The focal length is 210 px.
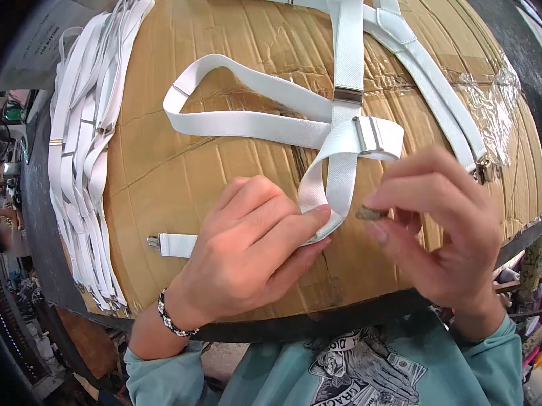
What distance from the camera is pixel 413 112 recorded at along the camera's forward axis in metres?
0.157

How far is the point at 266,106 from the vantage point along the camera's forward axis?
189mm

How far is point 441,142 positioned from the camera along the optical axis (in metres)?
0.151

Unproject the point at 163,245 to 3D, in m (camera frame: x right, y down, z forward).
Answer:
(-0.122, 0.046, 0.210)

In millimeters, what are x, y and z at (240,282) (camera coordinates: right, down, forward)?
(-18, 45, 111)

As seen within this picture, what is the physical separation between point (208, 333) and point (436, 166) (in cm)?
30.5

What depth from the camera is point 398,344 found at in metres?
0.201

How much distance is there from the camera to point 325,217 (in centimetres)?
14.9

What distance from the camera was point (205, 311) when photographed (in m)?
0.146

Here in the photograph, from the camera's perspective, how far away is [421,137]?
0.514 ft

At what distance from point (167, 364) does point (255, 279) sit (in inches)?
8.48

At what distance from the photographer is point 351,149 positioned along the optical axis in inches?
4.68

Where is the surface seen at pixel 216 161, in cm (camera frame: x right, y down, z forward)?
(-5.5, -4.2, 20.2)

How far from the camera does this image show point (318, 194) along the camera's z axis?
0.162 metres

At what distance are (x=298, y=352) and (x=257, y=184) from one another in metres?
0.225
